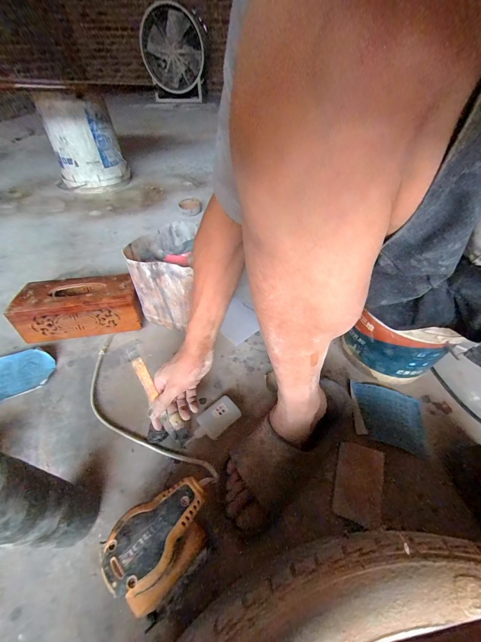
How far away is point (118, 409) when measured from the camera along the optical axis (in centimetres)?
48.7

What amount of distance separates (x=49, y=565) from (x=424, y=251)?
22.25 inches

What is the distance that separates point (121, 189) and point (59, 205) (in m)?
0.278

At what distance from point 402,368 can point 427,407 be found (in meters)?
0.096

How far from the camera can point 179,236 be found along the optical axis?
2.186ft

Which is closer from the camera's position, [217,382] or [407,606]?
[407,606]

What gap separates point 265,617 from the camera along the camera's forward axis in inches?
7.04

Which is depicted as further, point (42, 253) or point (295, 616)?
point (42, 253)

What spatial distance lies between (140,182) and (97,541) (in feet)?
4.772

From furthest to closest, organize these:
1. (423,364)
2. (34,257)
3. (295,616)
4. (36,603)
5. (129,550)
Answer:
(34,257) > (423,364) > (36,603) > (129,550) > (295,616)

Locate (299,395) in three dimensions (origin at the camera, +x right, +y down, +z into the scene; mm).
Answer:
(77, 97, 330)

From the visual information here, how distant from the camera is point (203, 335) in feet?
1.328

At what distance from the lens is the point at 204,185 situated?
1243mm

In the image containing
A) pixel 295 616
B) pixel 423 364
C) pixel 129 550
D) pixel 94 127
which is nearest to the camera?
pixel 295 616

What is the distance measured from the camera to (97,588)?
0.327 m

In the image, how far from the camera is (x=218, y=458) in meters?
0.424

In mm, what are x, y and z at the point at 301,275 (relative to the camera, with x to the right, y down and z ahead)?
(41, -30, 169)

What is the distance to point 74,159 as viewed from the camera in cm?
109.2

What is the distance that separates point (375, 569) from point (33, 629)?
40.8cm

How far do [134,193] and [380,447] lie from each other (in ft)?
4.295

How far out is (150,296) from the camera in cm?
55.1

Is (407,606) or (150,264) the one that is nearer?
(407,606)

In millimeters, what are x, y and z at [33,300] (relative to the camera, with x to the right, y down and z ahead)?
(-456, -45, 557)
